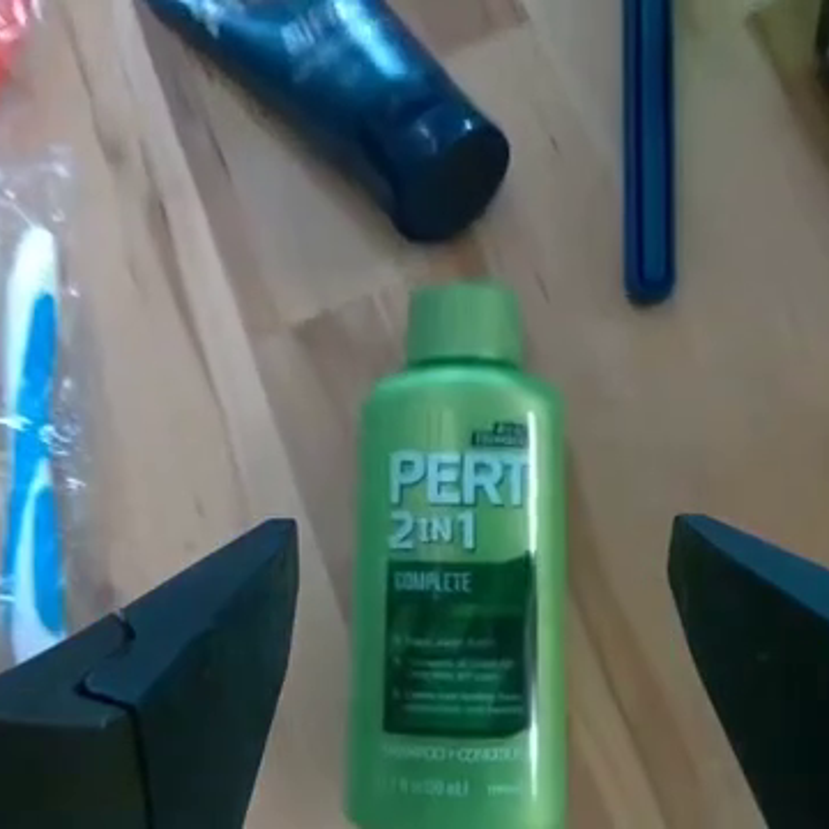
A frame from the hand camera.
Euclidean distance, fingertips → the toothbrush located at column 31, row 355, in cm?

11.0 cm.

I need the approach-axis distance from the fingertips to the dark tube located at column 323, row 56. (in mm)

69 mm.

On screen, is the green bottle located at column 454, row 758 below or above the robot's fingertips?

Below.

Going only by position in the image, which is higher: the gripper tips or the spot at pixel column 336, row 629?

The gripper tips.

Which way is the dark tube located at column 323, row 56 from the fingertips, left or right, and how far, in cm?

3.1 cm to the left.

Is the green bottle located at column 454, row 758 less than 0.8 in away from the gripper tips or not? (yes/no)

No.

